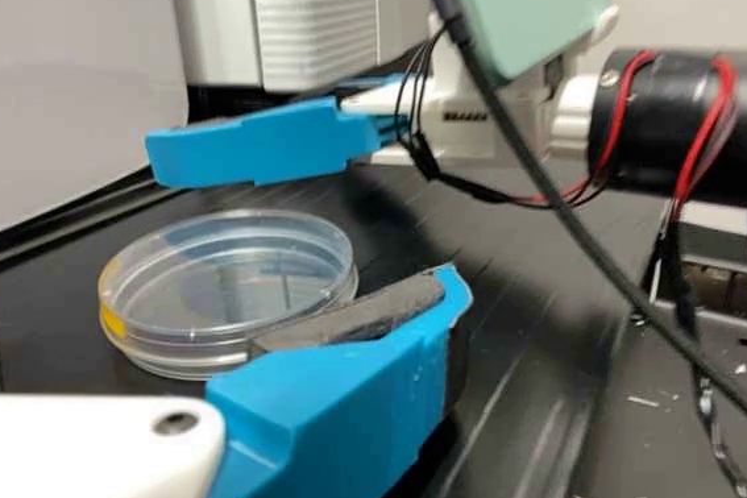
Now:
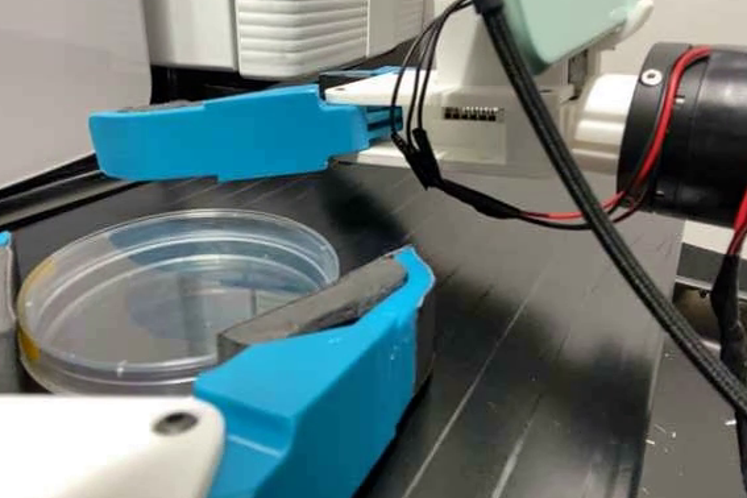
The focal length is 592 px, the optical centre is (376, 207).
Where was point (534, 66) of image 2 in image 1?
[498, 82]
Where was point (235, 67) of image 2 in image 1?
[260, 83]
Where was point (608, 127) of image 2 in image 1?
[577, 121]
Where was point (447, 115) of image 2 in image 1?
[446, 117]
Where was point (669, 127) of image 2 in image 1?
[624, 119]
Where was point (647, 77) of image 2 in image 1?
[605, 79]
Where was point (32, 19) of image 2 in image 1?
[87, 54]
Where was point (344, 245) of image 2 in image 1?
[362, 235]
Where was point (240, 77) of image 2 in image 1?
[265, 92]
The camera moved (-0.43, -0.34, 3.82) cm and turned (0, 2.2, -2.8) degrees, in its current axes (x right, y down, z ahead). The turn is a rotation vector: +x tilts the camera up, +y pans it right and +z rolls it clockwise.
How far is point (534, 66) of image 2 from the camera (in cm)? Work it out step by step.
In image 1: (498, 82)
Lens distortion: small
Without the rotation = (498, 82) rotated by (0, -2.2, 2.8) degrees = (480, 88)
Parallax in x = 480 - 534 = -54 px
Pixels from centre = 480 - 376 = 104 px
Depth = (focal length · move right - pixels from centre · move ahead) / parallax = (592 · (-0.43) - 104 · 3.82) / (-54) = (-254.56 - 397.28) / (-54) = -651.84 / (-54) = 12.1 cm
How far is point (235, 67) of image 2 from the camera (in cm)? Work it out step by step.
In image 1: (260, 83)
Lens distortion: small
Without the rotation = (260, 83) rotated by (0, -2.2, 2.8) degrees = (242, 76)
Parallax in y = 76 - 67 = 9 px, too small to triangulate
Depth by eye ≈ 35.7 cm
